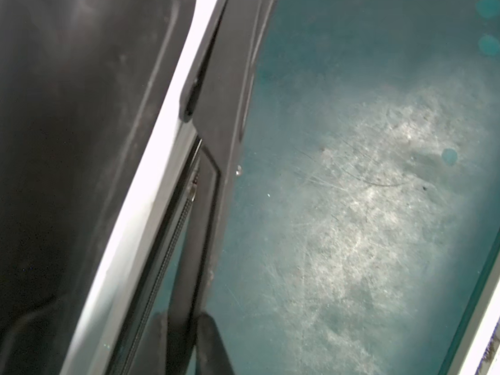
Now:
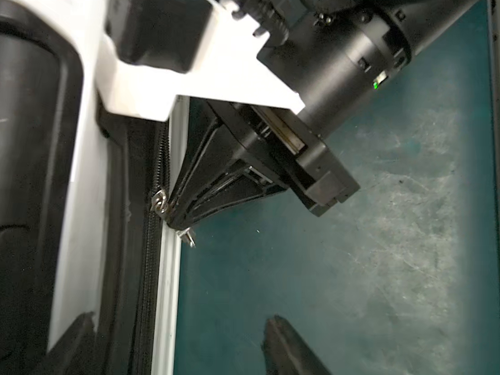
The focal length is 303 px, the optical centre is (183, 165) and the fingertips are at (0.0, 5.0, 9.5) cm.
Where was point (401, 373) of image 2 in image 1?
[358, 349]
